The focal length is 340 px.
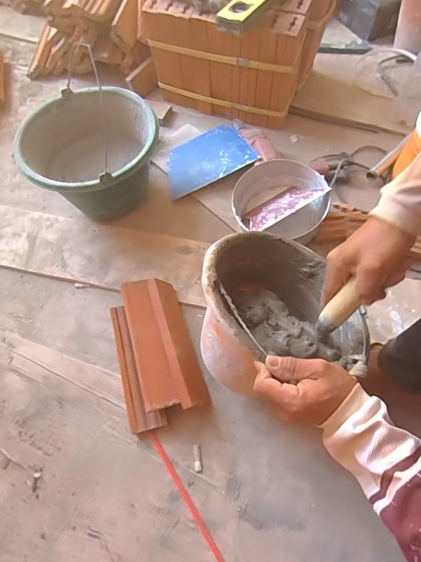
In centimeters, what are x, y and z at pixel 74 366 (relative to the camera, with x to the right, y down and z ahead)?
(-25.1, 15.7, 62.2)

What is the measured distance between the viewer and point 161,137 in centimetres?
86.5

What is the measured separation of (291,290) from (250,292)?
70 mm

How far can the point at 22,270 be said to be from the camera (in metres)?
0.714

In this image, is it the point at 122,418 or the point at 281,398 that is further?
the point at 122,418

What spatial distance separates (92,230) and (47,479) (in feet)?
1.576

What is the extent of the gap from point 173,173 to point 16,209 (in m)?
0.374

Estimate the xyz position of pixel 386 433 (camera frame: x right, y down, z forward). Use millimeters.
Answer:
(173, 150, 331)

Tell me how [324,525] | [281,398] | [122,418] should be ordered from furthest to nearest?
[122,418]
[324,525]
[281,398]

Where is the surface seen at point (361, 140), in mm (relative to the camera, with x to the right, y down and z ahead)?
(377, -352, 838)

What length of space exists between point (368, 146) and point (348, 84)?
218mm

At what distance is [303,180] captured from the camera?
70.9 centimetres

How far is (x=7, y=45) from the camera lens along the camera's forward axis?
3.532 ft

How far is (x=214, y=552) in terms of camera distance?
49.5 centimetres

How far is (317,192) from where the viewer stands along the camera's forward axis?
0.649 metres

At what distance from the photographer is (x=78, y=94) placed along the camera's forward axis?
0.699 metres

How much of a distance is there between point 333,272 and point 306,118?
626 millimetres

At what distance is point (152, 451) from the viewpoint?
562 mm

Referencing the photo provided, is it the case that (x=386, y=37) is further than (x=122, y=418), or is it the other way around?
(x=386, y=37)

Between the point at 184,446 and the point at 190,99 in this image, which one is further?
the point at 190,99

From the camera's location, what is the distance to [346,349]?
47.4 cm

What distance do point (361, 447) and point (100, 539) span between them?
1.396 ft

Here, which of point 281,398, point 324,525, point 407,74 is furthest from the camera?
point 407,74
